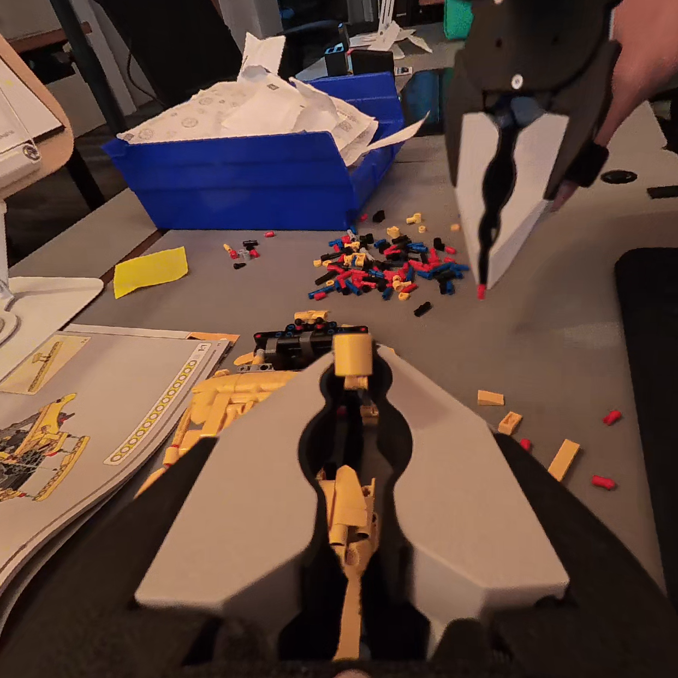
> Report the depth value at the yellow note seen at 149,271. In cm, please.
50.7 cm.
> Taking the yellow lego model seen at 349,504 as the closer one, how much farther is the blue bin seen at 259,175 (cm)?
30.1 cm.
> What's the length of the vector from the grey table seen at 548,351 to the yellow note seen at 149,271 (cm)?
41.6 cm.
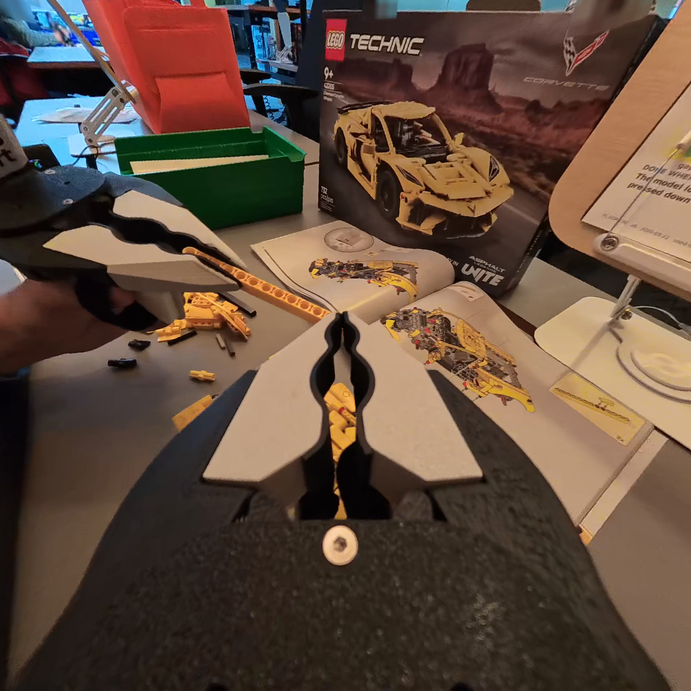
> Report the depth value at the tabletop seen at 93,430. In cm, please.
25.7 cm.
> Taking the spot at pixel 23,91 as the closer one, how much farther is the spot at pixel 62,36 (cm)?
107.0 cm.
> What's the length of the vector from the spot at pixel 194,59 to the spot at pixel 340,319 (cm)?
104.0 cm.
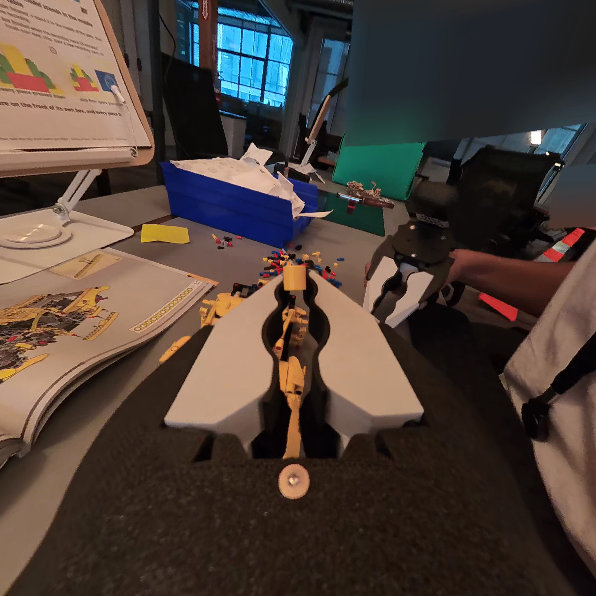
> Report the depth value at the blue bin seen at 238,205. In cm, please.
52.0 cm.
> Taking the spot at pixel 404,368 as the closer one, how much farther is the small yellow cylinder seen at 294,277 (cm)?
3.6 cm.
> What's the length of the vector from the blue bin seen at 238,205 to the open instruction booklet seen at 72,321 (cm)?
34.3 cm.
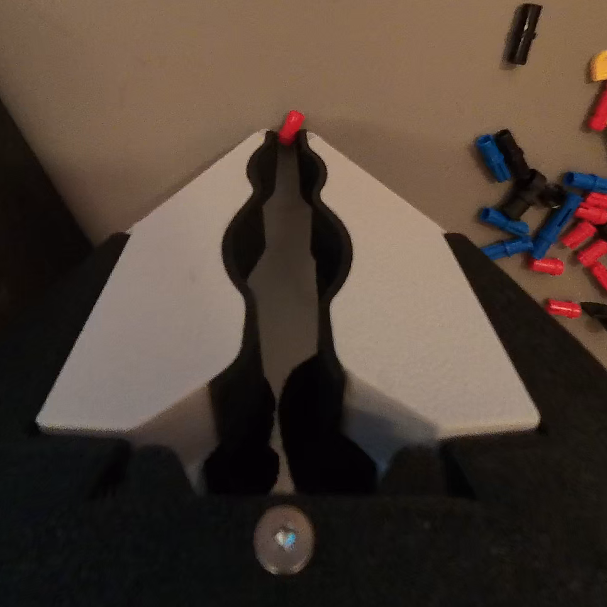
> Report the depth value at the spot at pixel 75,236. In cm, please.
15.7 cm.
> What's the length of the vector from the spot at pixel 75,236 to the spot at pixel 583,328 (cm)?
17.6 cm.
